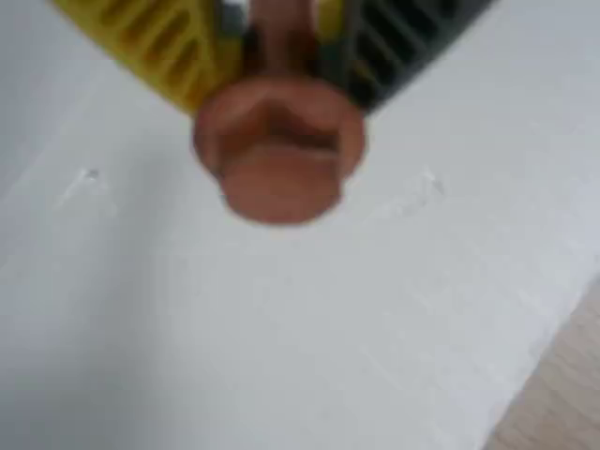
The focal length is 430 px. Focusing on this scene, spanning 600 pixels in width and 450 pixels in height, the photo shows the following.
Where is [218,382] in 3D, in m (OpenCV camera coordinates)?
(-0.034, 0.078, 0.205)

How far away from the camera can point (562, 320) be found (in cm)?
19.0

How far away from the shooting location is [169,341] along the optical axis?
19.6 centimetres

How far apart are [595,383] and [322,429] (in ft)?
0.447

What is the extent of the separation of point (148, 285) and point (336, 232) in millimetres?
83

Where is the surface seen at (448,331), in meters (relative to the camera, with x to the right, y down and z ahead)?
(0.071, 0.050, 0.193)

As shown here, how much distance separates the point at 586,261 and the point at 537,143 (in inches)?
2.34

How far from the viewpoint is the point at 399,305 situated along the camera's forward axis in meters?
0.186

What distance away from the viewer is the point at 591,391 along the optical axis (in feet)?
0.686

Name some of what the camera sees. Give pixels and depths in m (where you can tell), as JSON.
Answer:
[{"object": "bolt", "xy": [279, 155]}, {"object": "white mat", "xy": [282, 338], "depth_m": 0.194}]

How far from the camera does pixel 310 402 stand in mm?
211

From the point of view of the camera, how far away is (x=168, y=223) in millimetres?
171

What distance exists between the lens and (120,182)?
0.164 metres

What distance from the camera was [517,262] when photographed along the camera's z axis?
0.178 meters

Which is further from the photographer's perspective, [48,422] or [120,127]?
[48,422]

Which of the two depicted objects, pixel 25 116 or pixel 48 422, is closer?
pixel 25 116

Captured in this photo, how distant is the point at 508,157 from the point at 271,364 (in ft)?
0.440
